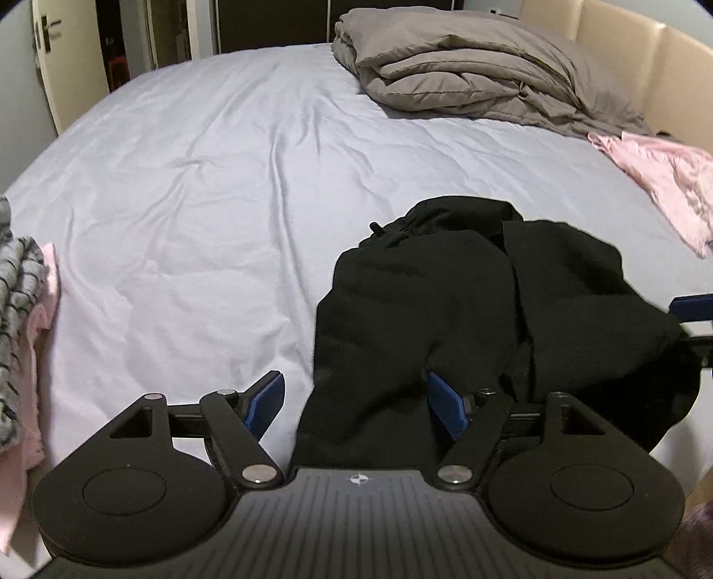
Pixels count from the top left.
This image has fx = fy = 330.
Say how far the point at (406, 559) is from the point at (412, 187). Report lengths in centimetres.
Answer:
They're about 37.4 cm apart.
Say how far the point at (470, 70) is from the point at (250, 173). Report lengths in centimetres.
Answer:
They're about 49.5 cm apart.
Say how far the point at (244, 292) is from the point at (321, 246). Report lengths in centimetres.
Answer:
They're about 8.0 cm apart.
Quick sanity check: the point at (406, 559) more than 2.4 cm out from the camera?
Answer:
Yes
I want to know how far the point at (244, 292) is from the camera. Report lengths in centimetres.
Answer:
The depth is 25.0 cm.
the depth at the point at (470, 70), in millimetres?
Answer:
524 mm.
